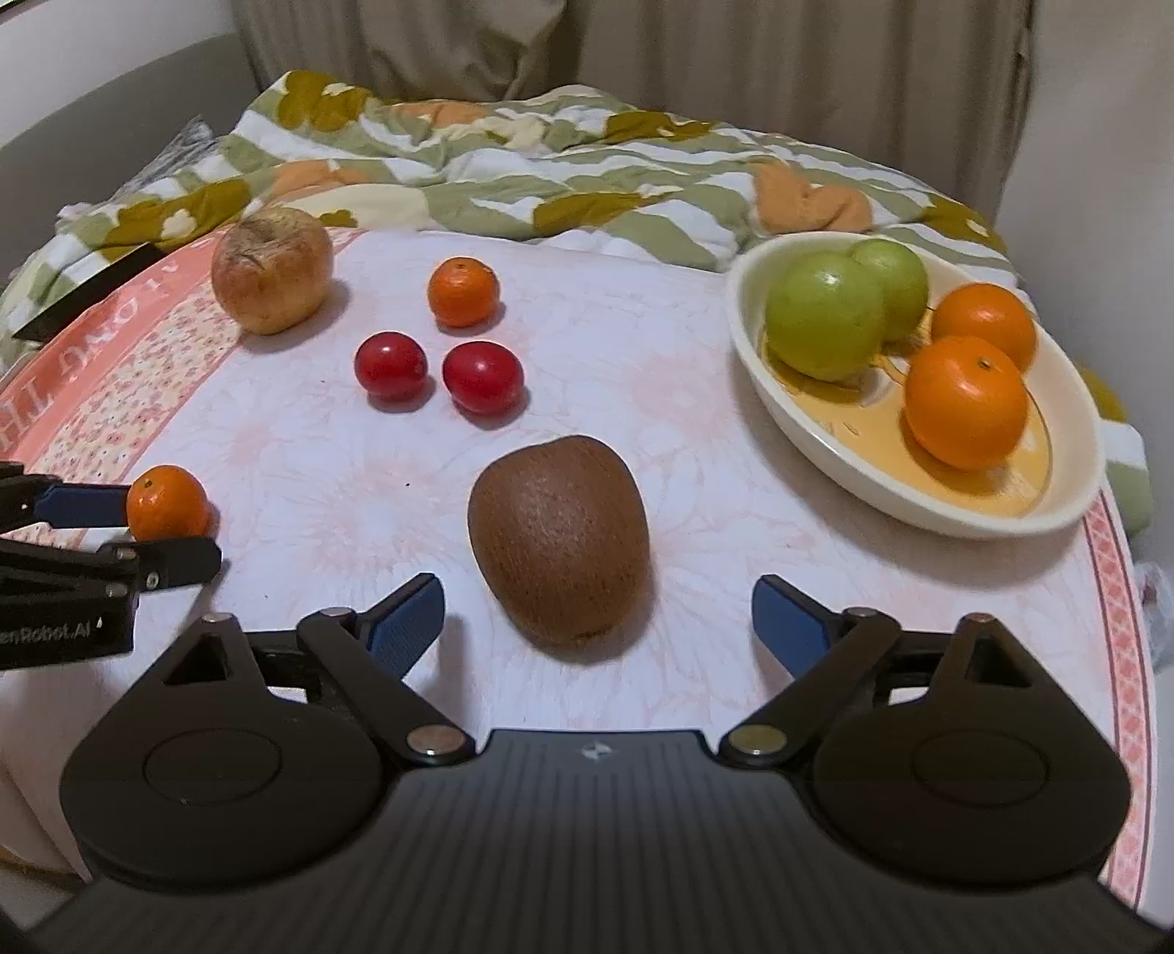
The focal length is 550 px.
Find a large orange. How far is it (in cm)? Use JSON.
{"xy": [968, 398], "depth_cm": 17.3}
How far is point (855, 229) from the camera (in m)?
0.739
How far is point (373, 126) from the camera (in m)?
0.879
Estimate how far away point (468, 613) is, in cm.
16.8
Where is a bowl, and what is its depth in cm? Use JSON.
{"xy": [1062, 398], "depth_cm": 20.6}
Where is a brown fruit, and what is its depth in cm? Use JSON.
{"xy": [556, 514], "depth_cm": 14.9}
